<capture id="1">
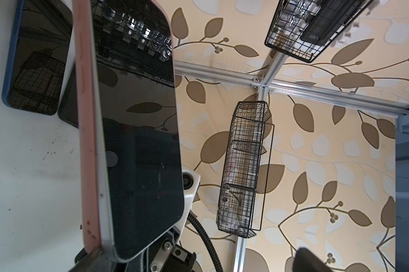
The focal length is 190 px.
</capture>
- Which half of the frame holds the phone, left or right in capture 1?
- left
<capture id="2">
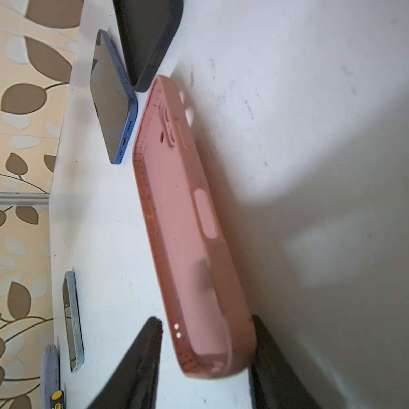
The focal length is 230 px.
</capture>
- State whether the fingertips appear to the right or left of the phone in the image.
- right
